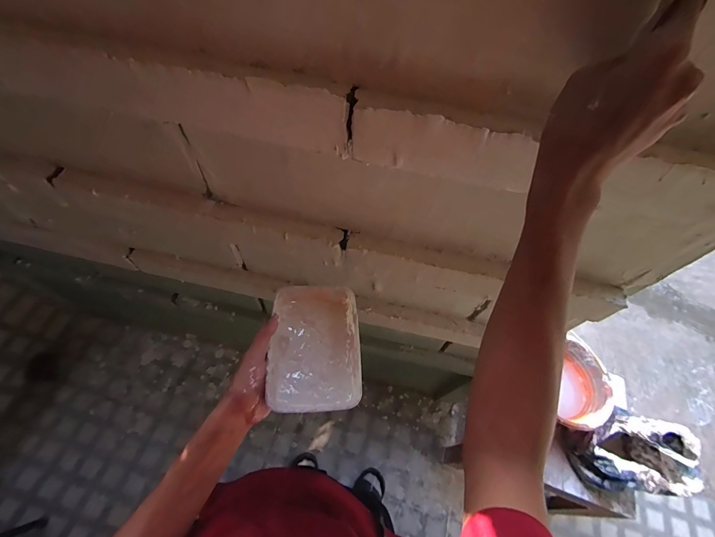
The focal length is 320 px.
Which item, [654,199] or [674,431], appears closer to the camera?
[654,199]

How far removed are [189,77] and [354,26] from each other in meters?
0.21

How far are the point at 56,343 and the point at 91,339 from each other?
0.12 metres

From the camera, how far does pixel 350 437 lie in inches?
54.80

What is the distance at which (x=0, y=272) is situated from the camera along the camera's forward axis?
1091 millimetres

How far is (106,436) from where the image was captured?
127.5cm

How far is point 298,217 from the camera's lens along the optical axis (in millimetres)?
589

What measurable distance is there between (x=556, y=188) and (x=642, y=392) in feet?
6.52

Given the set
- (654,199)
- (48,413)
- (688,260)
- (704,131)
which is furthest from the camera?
(48,413)

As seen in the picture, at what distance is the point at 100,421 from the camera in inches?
50.21

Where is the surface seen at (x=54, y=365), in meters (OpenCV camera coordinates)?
(-1.294, 0.412, 1.359)

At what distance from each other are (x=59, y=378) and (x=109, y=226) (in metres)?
1.01

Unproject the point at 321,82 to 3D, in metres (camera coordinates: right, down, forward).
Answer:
(-0.044, -0.229, 0.392)

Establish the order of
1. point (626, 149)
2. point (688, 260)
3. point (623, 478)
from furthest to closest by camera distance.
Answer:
point (623, 478) > point (688, 260) > point (626, 149)

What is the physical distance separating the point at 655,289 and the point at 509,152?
222.7 cm

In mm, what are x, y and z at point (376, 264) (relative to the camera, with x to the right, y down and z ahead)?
(38, -7, 627)

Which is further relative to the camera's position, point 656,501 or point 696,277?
point 696,277

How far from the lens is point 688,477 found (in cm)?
85.8

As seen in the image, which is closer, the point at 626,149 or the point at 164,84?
the point at 626,149

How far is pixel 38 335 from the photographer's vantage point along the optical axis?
4.379 feet

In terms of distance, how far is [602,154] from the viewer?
0.23 m

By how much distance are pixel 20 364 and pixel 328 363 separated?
159.0 centimetres

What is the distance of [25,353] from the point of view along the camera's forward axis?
1297 millimetres
